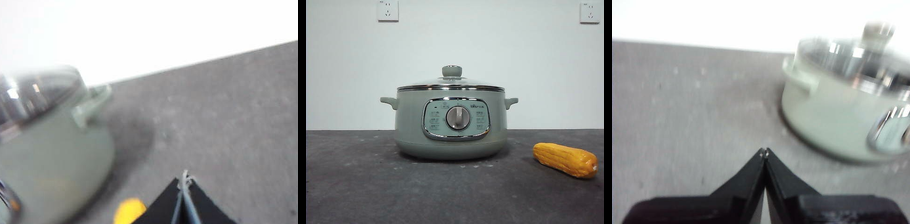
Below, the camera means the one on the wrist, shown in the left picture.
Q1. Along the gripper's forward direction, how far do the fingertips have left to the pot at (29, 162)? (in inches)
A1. 6.3 in.

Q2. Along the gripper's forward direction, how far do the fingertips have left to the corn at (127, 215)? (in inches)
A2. 5.8 in.

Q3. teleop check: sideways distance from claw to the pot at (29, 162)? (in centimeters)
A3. Left: 15.6 cm.

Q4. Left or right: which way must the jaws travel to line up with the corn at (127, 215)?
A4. Left.

